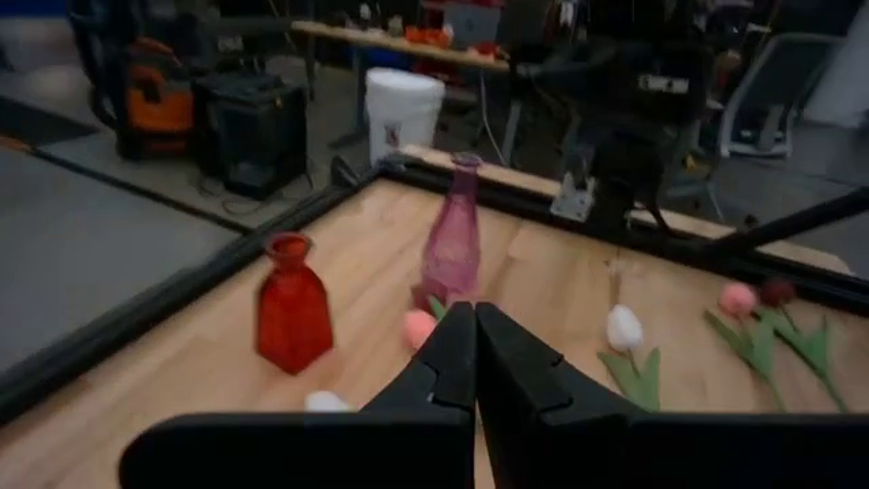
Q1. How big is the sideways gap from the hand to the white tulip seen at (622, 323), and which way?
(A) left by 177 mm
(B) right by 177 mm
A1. (B)

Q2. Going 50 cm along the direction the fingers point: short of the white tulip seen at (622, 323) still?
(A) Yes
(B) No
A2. (B)

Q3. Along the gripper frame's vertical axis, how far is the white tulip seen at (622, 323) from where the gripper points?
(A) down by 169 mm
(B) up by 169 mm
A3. (A)

